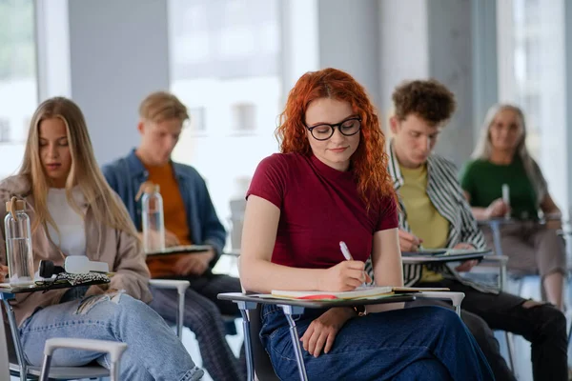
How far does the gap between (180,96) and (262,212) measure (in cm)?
461

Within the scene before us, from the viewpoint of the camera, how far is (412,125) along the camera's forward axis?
136 inches

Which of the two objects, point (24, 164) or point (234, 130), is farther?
point (234, 130)

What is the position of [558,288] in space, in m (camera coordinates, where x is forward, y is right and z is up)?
(4.74, 1.49, -0.54)

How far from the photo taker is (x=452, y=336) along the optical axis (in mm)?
2227

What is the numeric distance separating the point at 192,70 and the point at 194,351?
2.80 meters

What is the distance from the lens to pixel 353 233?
251 cm

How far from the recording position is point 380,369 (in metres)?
2.28

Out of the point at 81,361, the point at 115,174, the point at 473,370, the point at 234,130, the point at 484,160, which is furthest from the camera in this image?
the point at 234,130

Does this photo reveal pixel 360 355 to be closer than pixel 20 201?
Yes

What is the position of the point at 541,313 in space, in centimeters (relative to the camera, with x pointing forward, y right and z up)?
(324, 96, -46)

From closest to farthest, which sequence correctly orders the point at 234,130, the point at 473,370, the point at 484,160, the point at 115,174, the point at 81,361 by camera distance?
the point at 473,370
the point at 81,361
the point at 115,174
the point at 484,160
the point at 234,130

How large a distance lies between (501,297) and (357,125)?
123cm

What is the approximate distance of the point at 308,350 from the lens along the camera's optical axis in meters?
2.32

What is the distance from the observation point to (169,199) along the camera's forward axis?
404 centimetres

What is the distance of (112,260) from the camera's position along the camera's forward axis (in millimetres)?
3104

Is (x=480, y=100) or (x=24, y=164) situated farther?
(x=480, y=100)

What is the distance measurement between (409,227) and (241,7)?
4.04m

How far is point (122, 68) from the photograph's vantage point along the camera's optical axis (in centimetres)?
539

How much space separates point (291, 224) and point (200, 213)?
5.74ft

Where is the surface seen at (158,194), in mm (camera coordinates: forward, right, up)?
(3855, -569, -19)

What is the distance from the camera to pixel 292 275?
7.50ft

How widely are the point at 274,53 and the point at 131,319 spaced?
489 cm
